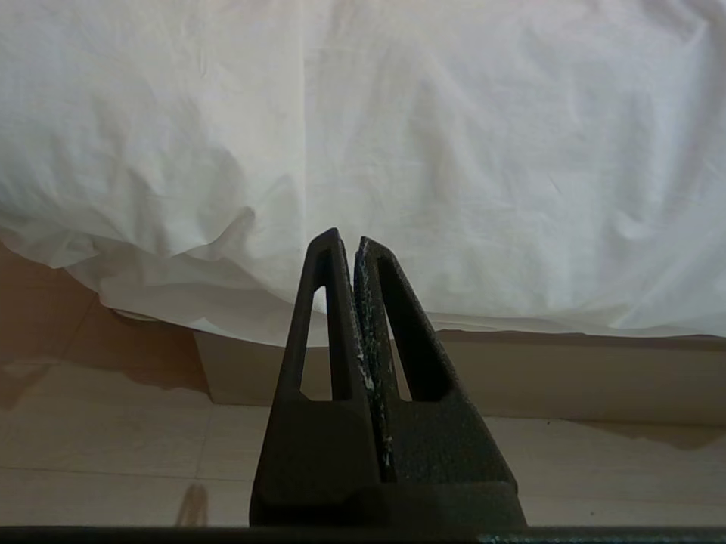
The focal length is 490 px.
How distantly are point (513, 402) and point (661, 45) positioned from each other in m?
0.540

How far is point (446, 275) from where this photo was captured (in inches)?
15.91

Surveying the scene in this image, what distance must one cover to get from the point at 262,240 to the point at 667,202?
32.0cm

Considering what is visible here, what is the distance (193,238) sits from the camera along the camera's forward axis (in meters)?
0.364

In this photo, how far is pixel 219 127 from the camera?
1.131 ft

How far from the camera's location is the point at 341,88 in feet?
1.265

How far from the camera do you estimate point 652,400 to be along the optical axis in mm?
782

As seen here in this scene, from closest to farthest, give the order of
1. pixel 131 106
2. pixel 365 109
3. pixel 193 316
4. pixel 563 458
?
pixel 131 106, pixel 365 109, pixel 193 316, pixel 563 458

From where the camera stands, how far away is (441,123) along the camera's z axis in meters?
0.384

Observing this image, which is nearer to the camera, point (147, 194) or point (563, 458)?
point (147, 194)

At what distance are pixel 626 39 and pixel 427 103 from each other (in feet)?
0.562

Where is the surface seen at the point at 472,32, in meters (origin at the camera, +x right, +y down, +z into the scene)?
(0.086, -0.191, 0.398)

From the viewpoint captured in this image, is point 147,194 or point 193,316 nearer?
point 147,194

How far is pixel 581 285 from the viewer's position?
42.7cm

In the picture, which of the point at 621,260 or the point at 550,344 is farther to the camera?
the point at 550,344

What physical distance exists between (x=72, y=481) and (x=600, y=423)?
2.752ft

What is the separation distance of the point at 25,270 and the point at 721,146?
1.159m

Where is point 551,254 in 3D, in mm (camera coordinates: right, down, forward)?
(152, -14, 411)

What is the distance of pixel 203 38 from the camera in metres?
0.363

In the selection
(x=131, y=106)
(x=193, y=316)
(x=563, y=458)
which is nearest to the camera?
(x=131, y=106)

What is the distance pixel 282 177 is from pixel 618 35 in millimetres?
295

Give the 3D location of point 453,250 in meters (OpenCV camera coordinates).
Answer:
(0.071, -0.017, 0.395)

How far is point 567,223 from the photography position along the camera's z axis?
0.406 meters
